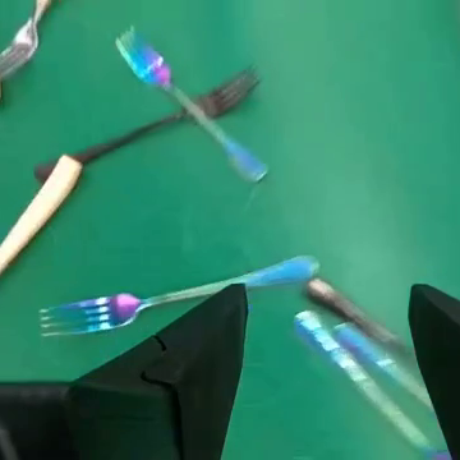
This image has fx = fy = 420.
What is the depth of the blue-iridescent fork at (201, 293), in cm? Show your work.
Actual size ~ 22.3 cm
Opposite edges: (41, 326), (317, 270)
Size in pixels = sqrt((317 - 41)**2 + (326 - 270)**2) = 282 px
Distance from the camera = focal length * actual size / size in pixels = 420 * 22.3 / 282 = 33.2 cm
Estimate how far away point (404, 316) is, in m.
0.325
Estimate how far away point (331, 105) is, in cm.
37.1
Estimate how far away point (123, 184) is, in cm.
35.4
